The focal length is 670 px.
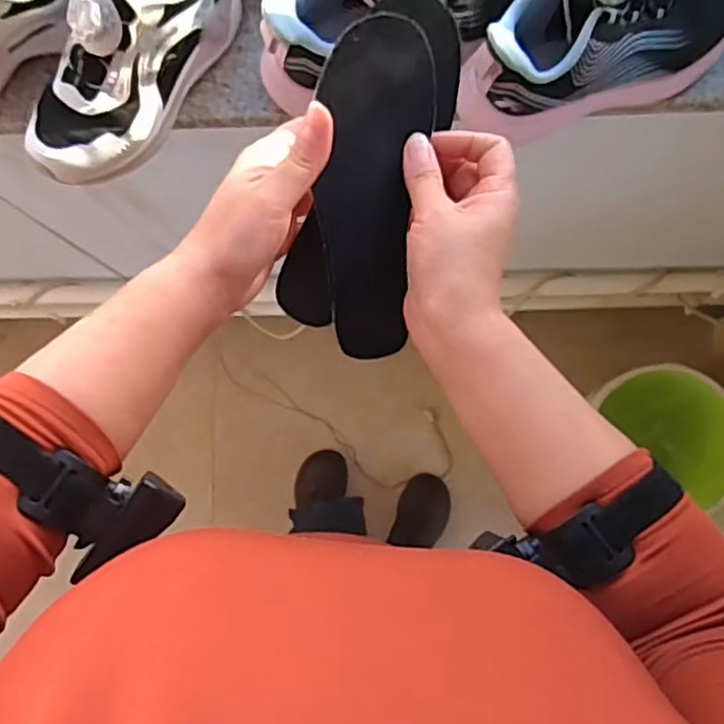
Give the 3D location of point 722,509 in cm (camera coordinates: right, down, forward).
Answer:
(59.9, 24.7, 111.7)

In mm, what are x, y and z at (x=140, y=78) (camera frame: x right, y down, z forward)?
(-163, -206, 497)

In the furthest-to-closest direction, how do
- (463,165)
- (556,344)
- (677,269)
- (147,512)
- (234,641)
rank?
1. (556,344)
2. (677,269)
3. (463,165)
4. (147,512)
5. (234,641)

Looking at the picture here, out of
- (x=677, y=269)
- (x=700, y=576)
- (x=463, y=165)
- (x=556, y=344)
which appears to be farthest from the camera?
(x=556, y=344)

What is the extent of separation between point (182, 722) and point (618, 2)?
0.47 metres

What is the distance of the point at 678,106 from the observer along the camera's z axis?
0.52 m

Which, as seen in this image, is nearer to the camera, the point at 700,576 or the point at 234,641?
the point at 234,641

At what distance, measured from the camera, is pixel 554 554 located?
357 millimetres

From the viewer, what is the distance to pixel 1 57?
1.705 feet

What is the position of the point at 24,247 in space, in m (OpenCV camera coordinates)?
(-0.588, -0.197, 1.162)

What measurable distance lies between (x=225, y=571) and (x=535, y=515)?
0.19 metres

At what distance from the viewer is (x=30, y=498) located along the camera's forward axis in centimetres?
31.8

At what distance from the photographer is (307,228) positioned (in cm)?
42.4

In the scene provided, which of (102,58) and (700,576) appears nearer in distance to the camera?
(700,576)

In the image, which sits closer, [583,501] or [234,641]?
[234,641]

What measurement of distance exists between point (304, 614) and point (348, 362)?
1.13 m

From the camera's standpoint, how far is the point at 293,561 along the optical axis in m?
0.25

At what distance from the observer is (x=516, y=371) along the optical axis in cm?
36.0

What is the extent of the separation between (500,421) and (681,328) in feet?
3.34

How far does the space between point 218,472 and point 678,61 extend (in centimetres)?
110.4

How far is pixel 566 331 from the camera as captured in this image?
1277 mm

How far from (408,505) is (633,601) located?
100.7cm

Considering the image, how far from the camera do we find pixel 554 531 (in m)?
0.35
